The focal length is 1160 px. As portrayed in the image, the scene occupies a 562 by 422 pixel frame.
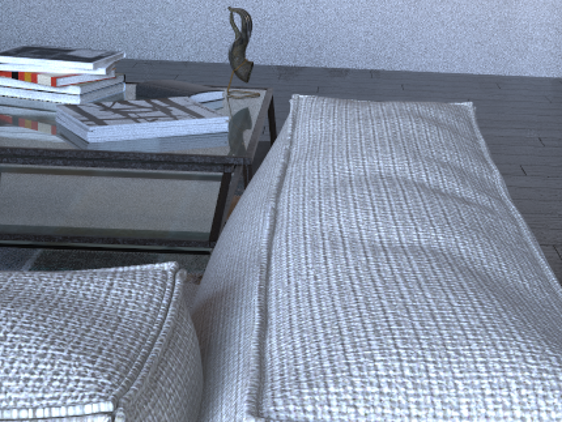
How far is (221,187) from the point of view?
2.31m

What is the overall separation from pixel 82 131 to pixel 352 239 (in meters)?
1.47

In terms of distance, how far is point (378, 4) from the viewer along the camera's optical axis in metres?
5.73

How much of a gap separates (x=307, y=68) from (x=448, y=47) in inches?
28.5

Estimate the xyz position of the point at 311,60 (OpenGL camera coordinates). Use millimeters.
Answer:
(155, 759, -5828)

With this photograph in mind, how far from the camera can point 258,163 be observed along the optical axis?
12.6ft

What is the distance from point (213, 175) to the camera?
9.67 feet

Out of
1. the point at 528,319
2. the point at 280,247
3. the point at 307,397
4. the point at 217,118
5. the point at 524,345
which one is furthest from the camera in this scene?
the point at 217,118

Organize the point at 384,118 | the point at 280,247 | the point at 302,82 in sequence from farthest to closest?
the point at 302,82, the point at 384,118, the point at 280,247

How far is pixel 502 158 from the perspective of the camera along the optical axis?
4.06 meters

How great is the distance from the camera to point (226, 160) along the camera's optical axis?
7.39 ft

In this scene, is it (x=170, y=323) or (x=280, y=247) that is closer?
(x=170, y=323)

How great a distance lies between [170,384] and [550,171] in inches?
129

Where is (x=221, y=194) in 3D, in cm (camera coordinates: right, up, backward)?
(-12, 3, -231)

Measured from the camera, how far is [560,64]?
577cm

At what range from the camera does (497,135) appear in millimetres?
4424

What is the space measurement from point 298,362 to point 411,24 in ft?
16.9

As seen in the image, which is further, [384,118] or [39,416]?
[384,118]

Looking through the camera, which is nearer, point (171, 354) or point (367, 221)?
point (171, 354)

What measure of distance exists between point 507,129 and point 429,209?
3575 millimetres

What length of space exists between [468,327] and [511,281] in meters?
0.16

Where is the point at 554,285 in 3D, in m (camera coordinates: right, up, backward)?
(0.22, -0.06, -0.94)

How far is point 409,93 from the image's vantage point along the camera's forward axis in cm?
522
